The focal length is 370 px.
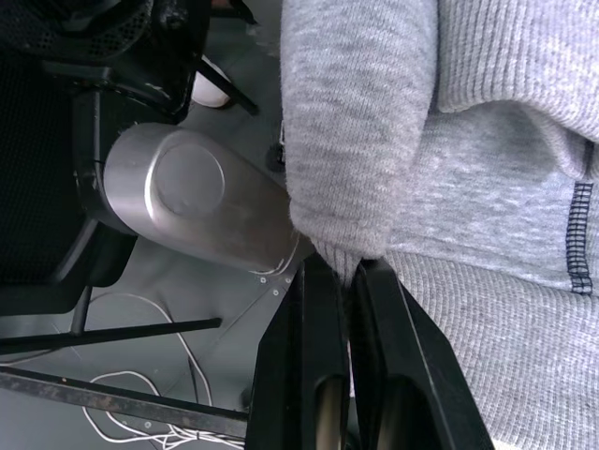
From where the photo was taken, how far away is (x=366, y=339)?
6.9 centimetres

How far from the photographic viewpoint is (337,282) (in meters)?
0.075

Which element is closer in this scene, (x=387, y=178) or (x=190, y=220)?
(x=387, y=178)

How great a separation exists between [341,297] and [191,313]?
836 mm

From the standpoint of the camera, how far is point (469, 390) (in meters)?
0.060

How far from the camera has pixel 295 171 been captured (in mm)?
82

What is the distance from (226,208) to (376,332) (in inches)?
9.57

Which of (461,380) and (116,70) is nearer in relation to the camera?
(461,380)

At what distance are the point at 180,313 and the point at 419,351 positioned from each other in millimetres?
857

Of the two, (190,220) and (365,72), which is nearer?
(365,72)

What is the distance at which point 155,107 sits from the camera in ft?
0.867

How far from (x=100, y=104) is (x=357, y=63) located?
0.744 feet

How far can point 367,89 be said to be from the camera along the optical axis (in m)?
0.076

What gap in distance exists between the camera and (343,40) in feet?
0.255

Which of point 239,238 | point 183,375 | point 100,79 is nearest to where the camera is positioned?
point 100,79

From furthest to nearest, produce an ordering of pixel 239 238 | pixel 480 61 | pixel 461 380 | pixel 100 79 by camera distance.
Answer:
pixel 239 238, pixel 100 79, pixel 480 61, pixel 461 380

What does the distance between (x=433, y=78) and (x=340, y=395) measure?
0.075 meters

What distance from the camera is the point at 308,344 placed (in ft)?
0.208

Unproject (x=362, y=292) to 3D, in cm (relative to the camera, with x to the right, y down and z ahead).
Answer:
(1.3, 1.3, 7.3)

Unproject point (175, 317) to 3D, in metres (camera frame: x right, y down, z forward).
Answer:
(-0.277, 0.214, 0.851)

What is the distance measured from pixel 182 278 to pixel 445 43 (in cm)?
84.2

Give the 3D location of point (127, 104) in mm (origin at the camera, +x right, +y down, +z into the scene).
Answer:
(-117, -84, 255)

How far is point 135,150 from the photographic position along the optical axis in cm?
23.6
